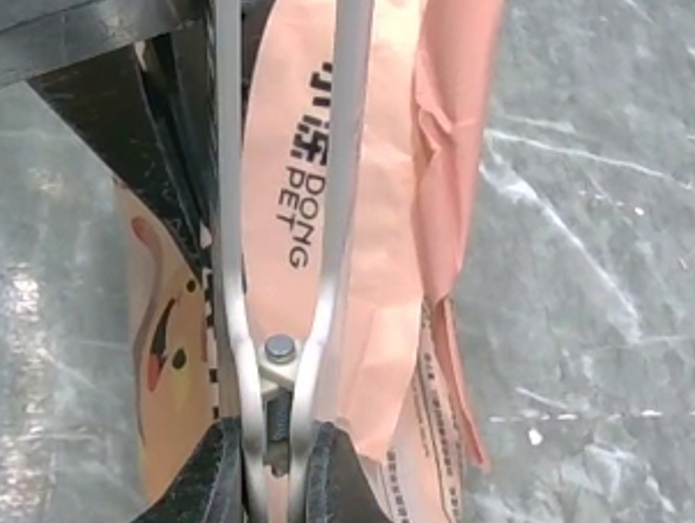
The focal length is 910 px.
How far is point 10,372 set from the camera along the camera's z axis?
38.2 centimetres

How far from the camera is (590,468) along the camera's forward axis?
0.400 metres

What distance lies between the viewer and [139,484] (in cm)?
37.2

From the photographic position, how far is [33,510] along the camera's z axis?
0.362 metres

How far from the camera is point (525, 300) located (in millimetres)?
427

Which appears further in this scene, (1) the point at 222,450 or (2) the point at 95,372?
(2) the point at 95,372

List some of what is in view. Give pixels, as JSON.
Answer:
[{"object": "metal clip", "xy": [346, 104]}]

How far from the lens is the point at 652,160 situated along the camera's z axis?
46.5 cm

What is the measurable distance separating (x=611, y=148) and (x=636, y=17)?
0.083 meters

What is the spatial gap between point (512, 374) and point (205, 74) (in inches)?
10.48

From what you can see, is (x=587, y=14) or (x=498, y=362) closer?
(x=498, y=362)

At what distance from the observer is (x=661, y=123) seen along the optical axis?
1.556 feet

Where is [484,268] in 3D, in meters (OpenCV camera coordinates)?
(0.064, 0.004, 0.430)

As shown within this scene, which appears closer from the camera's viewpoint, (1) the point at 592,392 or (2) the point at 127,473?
(2) the point at 127,473

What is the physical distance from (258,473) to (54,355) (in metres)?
0.278

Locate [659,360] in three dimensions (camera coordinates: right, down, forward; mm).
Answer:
(145, 47, 424)

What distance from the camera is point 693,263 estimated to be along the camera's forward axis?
0.446 metres

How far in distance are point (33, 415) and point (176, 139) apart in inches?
8.22
